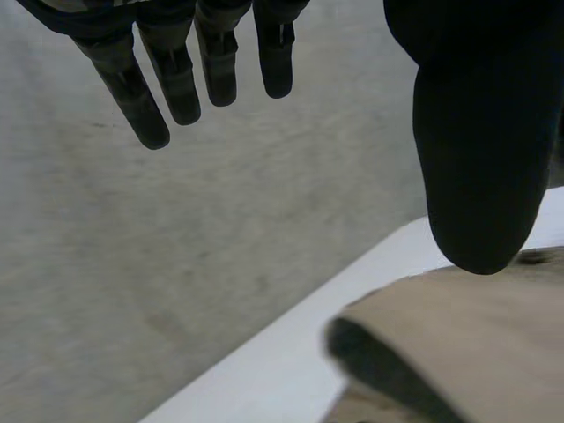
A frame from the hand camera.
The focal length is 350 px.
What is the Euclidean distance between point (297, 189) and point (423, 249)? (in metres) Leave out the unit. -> 0.268
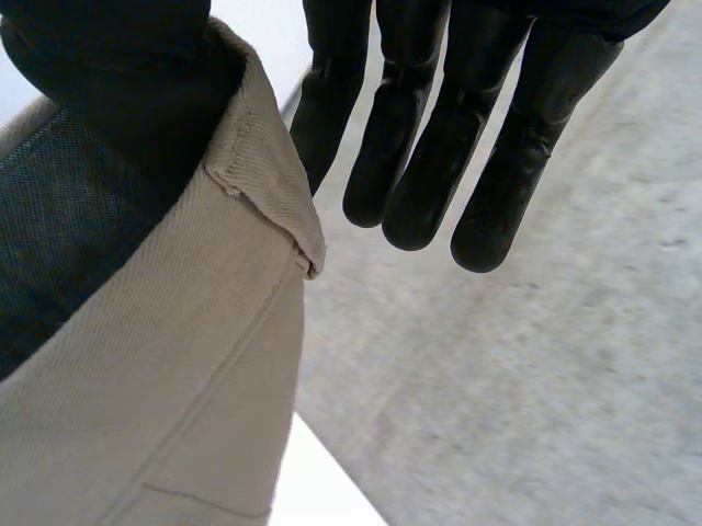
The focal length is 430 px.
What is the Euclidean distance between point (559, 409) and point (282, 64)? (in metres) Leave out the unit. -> 0.844
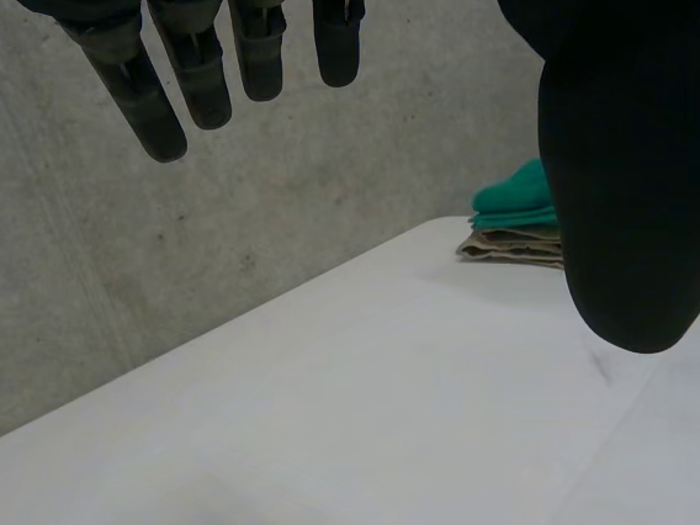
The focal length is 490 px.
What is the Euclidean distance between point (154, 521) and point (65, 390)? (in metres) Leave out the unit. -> 0.323
